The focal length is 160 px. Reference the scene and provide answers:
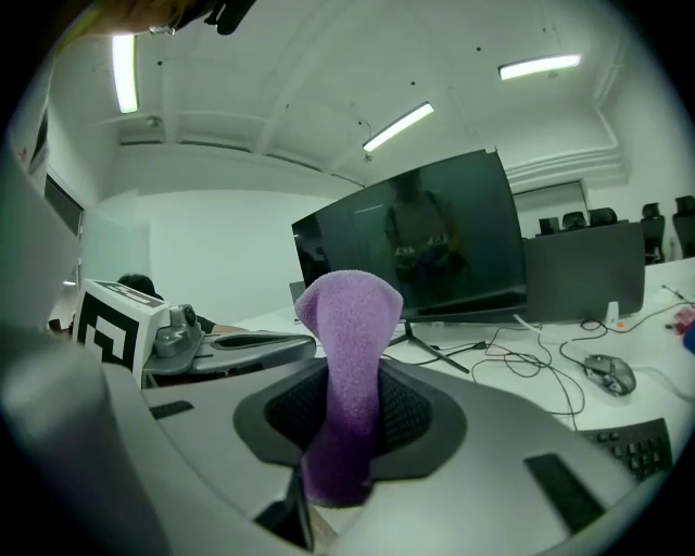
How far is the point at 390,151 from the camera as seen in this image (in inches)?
113.32

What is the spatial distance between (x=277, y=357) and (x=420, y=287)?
13.31 inches

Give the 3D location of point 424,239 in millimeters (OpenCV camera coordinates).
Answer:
(161, -87, 344)

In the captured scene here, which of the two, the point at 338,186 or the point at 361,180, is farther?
the point at 361,180

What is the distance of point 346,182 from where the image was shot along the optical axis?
362.2 centimetres

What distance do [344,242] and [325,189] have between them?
127.85 inches

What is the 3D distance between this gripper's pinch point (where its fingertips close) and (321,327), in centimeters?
2.4

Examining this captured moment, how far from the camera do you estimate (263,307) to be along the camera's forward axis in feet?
6.716

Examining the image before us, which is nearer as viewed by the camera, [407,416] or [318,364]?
[407,416]

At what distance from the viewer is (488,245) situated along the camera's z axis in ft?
0.911

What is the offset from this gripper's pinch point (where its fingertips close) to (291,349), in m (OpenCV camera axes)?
(-0.043, 0.005, 0.018)

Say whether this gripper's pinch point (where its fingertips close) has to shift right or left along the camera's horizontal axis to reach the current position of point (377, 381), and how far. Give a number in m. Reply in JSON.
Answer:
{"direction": "right", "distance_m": 0.023}

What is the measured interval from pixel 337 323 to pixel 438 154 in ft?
12.120

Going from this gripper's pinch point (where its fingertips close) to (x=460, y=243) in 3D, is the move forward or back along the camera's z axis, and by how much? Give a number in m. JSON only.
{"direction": "forward", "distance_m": 0.199}

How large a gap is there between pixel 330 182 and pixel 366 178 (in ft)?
3.541

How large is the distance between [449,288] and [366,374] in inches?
12.84

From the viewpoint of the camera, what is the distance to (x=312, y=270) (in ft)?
1.740

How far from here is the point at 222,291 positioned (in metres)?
1.738

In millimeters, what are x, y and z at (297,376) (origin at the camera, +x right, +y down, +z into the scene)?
(-28, 50, 74)

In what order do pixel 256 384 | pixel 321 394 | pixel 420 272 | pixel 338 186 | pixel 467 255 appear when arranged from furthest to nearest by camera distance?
pixel 338 186 > pixel 420 272 > pixel 467 255 > pixel 321 394 > pixel 256 384

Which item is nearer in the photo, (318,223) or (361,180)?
(318,223)

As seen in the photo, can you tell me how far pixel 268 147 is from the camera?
2.248 m

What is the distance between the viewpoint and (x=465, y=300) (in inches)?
12.58

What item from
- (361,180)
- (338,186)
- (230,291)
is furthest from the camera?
(361,180)

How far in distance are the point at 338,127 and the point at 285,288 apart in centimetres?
281.6

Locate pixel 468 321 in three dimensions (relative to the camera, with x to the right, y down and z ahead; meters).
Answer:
(0.386, 0.144, 0.467)

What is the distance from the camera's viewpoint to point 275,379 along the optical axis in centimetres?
6.6
